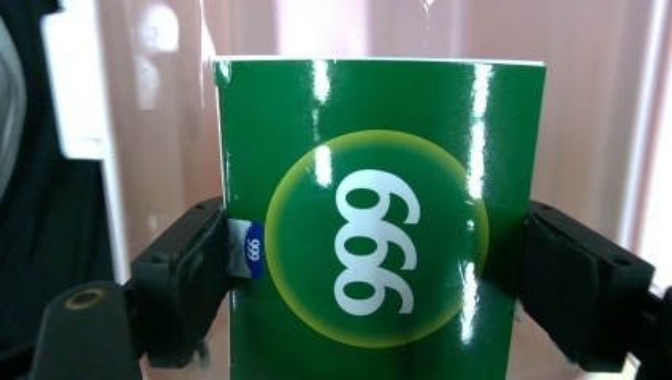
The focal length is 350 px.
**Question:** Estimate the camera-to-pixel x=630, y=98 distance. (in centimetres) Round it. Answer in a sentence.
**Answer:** In this image, the depth of pixel x=630, y=98 is roughly 22 cm.

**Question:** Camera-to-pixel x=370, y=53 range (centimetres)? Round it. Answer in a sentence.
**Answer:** The distance between the lens and pixel x=370, y=53 is 21 cm.

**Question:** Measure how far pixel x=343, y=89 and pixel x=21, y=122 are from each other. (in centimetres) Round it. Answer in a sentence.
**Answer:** The 3D distance between pixel x=343, y=89 and pixel x=21, y=122 comes to 25 cm.

